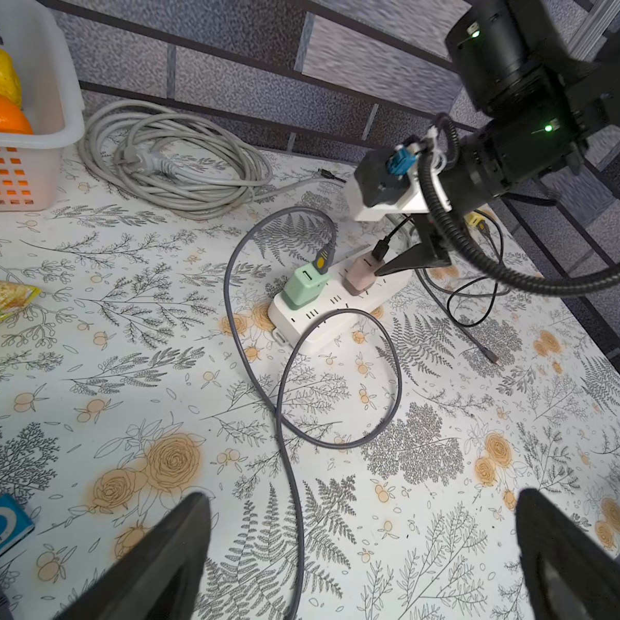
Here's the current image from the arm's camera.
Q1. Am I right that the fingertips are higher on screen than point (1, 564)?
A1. yes

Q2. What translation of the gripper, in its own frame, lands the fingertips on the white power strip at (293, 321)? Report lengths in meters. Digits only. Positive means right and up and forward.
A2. -0.073, -0.100, 0.278

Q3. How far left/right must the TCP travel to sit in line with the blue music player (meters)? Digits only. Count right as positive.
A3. -0.229

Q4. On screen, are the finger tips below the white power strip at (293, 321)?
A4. yes

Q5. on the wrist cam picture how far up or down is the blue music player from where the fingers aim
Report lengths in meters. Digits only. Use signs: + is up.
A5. -0.127

